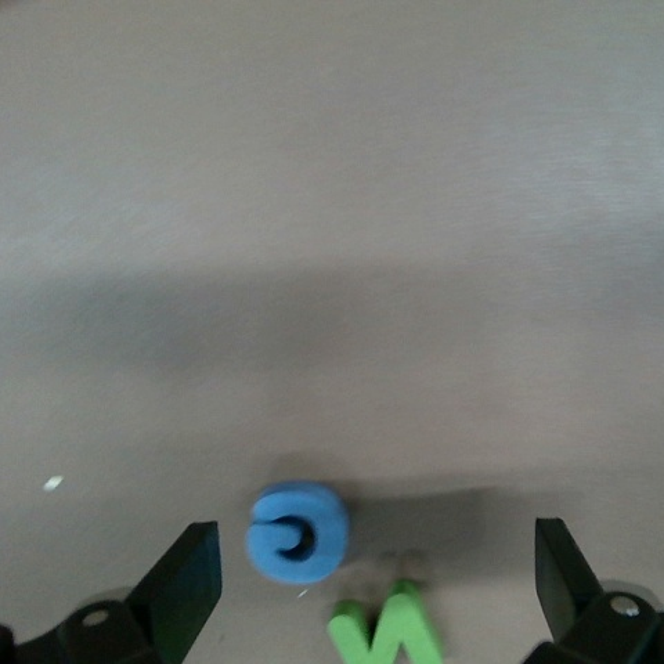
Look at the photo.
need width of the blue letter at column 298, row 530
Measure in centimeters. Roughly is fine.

3

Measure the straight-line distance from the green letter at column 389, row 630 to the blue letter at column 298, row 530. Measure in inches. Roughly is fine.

2

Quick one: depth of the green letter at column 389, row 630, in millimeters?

171

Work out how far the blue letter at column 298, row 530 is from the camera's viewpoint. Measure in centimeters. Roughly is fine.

17

